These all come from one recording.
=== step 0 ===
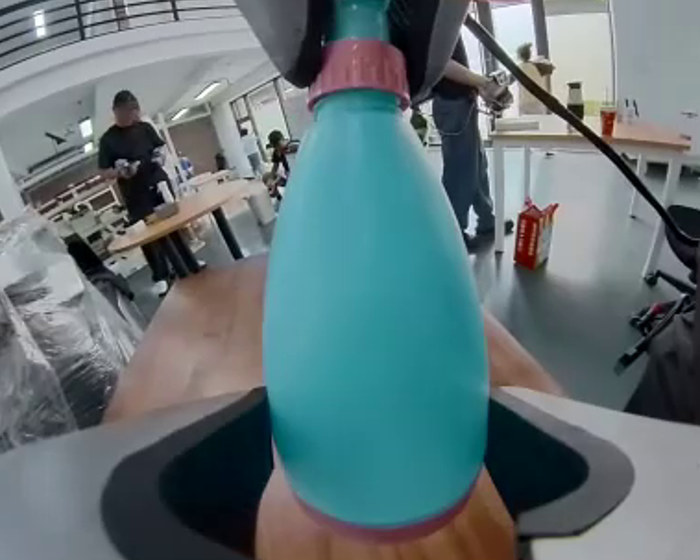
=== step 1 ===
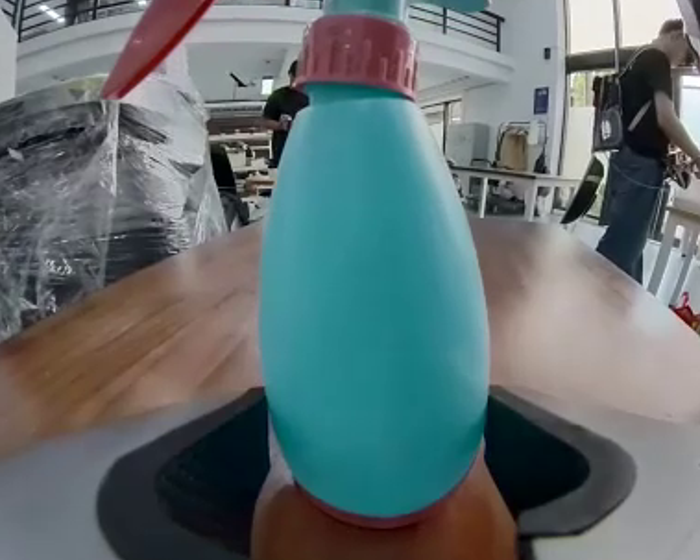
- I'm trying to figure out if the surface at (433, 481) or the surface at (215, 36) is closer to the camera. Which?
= surface at (433, 481)
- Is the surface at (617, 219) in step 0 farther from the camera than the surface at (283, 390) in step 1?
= Yes.
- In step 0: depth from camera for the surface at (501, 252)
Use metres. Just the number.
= 1.573
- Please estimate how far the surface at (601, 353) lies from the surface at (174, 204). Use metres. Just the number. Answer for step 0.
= 2.246
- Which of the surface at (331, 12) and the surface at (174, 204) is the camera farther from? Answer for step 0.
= surface at (174, 204)
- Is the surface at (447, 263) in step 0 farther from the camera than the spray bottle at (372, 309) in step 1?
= Yes.
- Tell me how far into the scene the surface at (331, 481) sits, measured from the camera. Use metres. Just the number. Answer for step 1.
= 0.070
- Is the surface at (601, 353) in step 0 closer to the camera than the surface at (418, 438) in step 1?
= No.
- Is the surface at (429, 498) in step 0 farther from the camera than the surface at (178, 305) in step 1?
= No.
